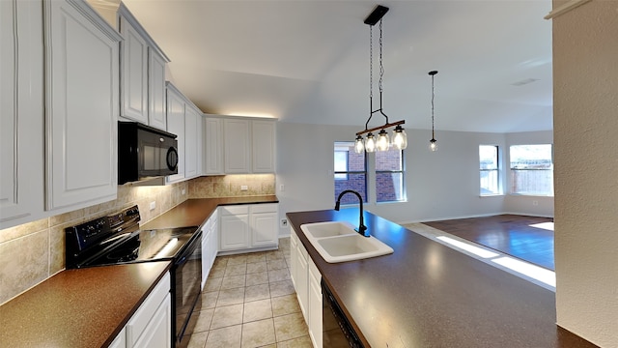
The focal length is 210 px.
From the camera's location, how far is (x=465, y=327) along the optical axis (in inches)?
31.1

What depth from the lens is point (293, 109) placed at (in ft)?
13.3

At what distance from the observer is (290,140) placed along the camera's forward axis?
14.7 ft

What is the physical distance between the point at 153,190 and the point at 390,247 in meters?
2.57

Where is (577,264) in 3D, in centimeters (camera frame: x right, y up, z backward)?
(89, -30, -71)

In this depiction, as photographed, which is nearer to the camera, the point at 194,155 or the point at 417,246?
the point at 417,246

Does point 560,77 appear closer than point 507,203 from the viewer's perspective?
Yes

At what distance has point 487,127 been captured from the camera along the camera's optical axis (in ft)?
19.3

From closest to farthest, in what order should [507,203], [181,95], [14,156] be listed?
[14,156] < [181,95] < [507,203]

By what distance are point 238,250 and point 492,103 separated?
628cm

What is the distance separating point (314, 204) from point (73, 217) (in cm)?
370

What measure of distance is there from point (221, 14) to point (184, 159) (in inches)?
64.3

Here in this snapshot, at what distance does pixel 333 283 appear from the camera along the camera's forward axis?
3.58 ft

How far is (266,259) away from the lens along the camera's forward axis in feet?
11.2

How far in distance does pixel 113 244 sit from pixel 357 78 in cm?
347

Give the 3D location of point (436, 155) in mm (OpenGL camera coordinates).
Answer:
(3388, 499, -5680)

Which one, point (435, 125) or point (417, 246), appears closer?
point (417, 246)

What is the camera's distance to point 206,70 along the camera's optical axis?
2.89m

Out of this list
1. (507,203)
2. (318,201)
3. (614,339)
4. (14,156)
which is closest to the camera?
(614,339)

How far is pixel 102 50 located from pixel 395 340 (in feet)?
6.46

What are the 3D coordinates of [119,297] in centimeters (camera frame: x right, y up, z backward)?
(-90, -58, -102)

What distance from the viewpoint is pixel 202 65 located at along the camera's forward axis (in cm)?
278

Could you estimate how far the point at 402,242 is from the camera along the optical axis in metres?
1.67
